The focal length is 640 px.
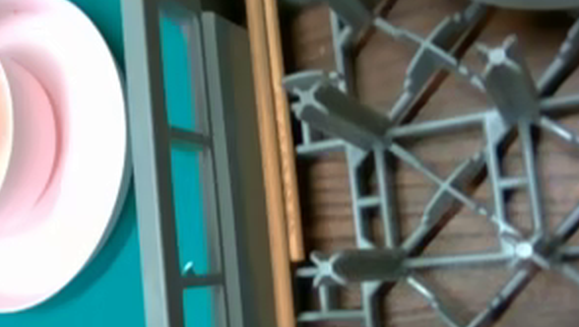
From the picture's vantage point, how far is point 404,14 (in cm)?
29.0

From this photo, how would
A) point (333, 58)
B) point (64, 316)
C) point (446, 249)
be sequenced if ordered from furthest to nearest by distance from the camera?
point (64, 316) → point (333, 58) → point (446, 249)

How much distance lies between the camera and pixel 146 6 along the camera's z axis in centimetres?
22.3

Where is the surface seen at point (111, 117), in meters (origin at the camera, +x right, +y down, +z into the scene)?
(-0.094, -0.025, 0.330)

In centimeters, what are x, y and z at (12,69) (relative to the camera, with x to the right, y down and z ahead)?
(-14.6, -5.0, 32.3)

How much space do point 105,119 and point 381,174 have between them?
15.2 centimetres

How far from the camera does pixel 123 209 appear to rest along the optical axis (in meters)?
0.333

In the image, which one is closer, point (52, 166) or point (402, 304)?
point (402, 304)

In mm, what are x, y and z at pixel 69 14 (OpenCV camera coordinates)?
(-119, -81, 339)

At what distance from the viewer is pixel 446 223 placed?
10.47 inches

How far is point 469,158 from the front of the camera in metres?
0.255

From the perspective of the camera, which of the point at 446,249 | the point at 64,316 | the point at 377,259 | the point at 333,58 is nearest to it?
the point at 377,259

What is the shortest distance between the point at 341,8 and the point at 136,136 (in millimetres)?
97

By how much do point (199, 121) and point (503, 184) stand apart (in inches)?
4.47

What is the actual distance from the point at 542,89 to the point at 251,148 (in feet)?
0.352

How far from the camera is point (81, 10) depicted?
1.190 ft

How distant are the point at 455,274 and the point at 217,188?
0.099 metres

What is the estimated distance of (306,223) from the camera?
291 mm

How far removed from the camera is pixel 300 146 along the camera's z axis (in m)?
0.284

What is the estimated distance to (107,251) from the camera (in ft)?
1.097

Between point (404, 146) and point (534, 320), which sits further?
point (404, 146)

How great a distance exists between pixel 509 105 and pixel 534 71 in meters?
0.051

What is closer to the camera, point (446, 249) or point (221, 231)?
point (221, 231)
